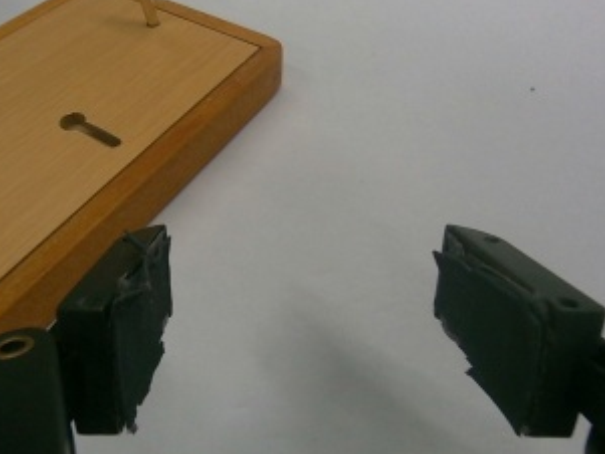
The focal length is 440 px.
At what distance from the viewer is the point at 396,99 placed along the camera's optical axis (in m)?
0.207

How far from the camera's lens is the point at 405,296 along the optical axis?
0.149 meters

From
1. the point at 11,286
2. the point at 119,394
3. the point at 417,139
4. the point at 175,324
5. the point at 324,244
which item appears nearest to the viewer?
the point at 119,394

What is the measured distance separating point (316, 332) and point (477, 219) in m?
0.077

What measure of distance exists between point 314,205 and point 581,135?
4.93 inches

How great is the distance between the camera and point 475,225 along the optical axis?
0.550 feet

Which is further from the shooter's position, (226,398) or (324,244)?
(324,244)

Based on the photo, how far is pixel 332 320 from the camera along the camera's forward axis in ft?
0.466

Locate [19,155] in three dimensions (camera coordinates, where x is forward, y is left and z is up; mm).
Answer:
(145, 99, 25)

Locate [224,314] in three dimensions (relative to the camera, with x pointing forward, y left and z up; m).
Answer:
(0.141, 0.026, -0.029)

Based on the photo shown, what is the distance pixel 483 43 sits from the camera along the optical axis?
23.7 cm

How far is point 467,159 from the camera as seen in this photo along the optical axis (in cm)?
18.7

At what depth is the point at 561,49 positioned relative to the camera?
23.7 centimetres

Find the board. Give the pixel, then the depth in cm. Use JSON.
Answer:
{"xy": [31, 149], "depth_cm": 14.7}

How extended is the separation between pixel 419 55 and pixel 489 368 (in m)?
0.185

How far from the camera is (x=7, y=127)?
15.2 cm

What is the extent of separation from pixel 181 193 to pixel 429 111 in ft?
0.384

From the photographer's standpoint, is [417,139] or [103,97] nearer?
[103,97]
